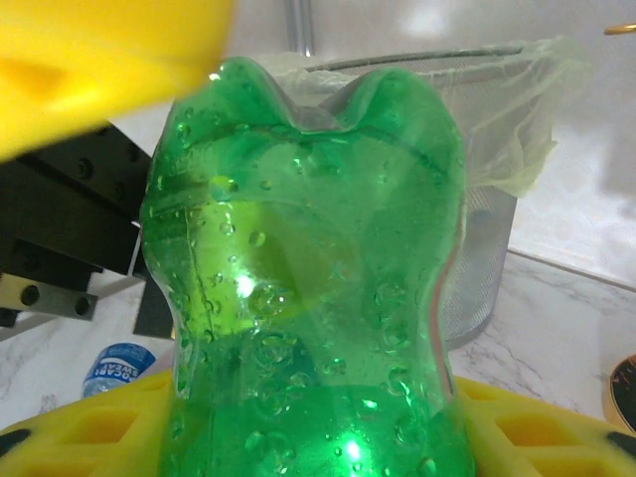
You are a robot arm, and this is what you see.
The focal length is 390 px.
Input: camera distance: point column 70, row 266 less than point column 165, row 346? Reply YES or NO.
Output: YES
Input: Point column 552, row 142 or point column 123, row 215: which one is nearer the camera?
Output: point column 123, row 215
Input: Farther one, point column 229, row 307 or point column 559, row 370?
Output: point column 559, row 370
Input: How far from the camera would you say point column 208, row 339 is? Use inches. Leave out the unit.
Output: 2.6
Input: How far are point column 559, row 370 and point column 552, row 142 from each other? Use inches. Leave out the unit.
Output: 8.6
Input: how far is it point column 208, row 339 to point column 70, row 266
Use inches. Leave out the unit.
Output: 3.3
